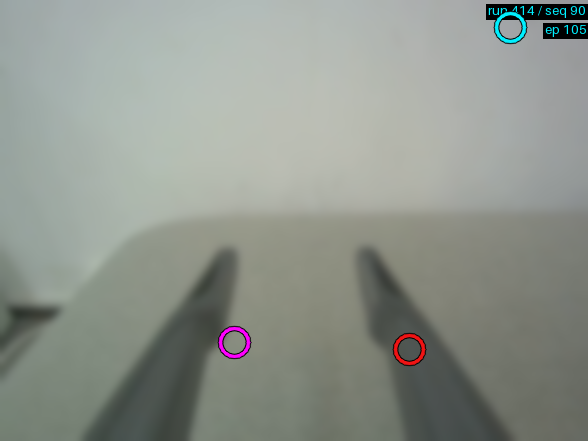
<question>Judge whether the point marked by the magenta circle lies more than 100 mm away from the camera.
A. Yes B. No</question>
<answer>A. Yes</answer>
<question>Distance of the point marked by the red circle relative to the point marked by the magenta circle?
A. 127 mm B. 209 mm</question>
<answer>B. 209 mm</answer>
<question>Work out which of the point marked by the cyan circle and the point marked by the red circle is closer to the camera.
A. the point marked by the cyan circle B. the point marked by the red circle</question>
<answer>B. the point marked by the red circle</answer>
